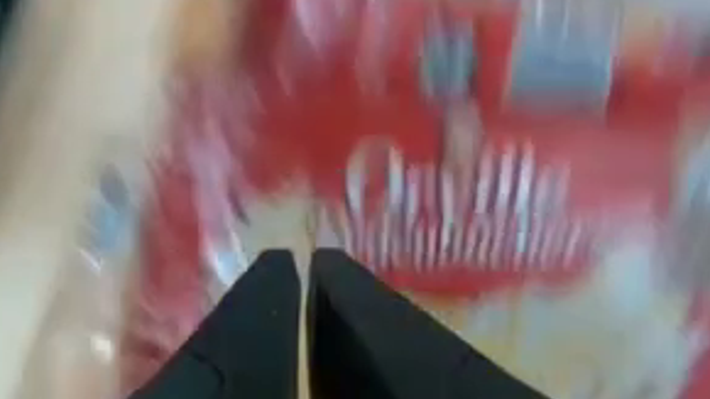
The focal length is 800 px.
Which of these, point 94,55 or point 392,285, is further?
point 94,55

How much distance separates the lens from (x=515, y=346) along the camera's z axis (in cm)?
20.1

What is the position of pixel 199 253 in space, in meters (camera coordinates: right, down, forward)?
(-0.043, 0.015, 0.215)

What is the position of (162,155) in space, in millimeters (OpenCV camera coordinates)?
(-57, -13, 226)

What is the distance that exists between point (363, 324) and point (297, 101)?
0.149 meters

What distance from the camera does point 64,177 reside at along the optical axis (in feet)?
0.876

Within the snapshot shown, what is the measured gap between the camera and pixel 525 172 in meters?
0.213

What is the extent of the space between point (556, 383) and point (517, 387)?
13.4 cm

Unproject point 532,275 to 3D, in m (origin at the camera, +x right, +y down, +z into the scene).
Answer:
(0.042, 0.018, 0.205)

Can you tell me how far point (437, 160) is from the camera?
0.706ft

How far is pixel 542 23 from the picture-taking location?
22.7 cm

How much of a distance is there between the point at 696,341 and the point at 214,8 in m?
0.158

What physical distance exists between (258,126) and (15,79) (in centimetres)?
12.0

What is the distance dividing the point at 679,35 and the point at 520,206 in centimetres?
6.6

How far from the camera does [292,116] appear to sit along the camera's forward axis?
0.223 m

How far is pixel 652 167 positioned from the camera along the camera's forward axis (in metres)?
0.212

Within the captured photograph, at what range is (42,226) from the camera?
263 mm

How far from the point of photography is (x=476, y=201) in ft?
0.694

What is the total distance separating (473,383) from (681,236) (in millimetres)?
151
